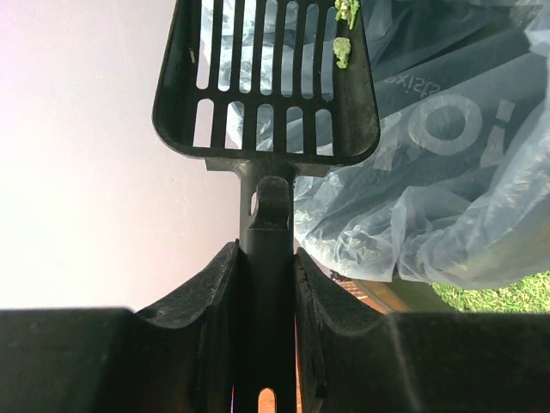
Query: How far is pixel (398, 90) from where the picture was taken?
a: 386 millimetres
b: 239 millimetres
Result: b
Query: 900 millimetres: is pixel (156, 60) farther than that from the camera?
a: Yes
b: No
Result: b
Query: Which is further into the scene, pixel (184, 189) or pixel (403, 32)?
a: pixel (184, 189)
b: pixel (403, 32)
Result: a
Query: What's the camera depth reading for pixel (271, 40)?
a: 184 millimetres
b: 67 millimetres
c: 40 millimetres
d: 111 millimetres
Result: a
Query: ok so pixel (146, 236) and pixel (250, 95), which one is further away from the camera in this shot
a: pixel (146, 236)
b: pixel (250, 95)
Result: a
